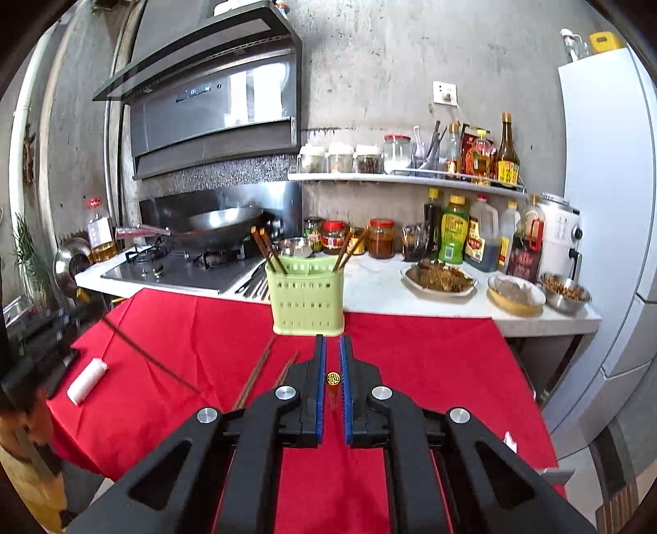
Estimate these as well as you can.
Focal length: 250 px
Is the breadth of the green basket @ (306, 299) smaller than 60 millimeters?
nope

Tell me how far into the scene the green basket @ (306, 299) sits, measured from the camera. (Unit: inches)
I'd estimate 17.8 inches.

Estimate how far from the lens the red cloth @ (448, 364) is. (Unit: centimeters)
Depth: 39.4 centimeters.

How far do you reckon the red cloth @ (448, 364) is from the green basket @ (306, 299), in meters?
~0.280 meters

